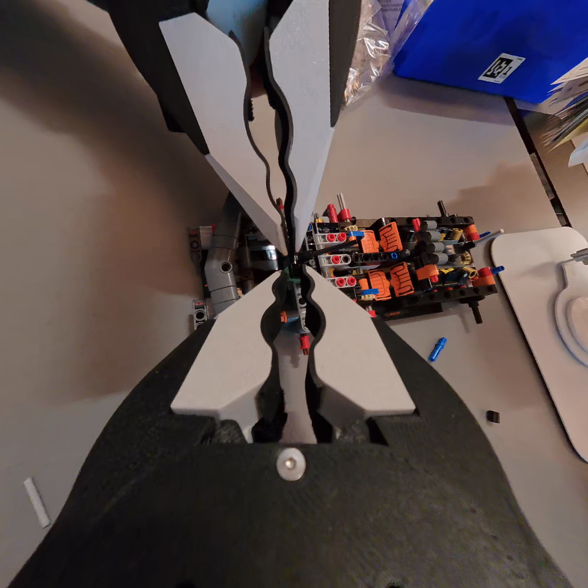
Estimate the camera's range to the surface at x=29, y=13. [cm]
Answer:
It's about 19.1 cm away.
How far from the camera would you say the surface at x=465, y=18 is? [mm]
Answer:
Its depth is about 243 mm.
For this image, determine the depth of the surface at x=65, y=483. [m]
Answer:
Close to 0.128 m.
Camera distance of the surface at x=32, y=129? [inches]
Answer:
Somewhere near 6.7 in.
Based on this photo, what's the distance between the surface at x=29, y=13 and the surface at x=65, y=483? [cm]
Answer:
About 33.3 cm apart.
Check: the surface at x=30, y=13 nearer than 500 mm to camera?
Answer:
Yes.
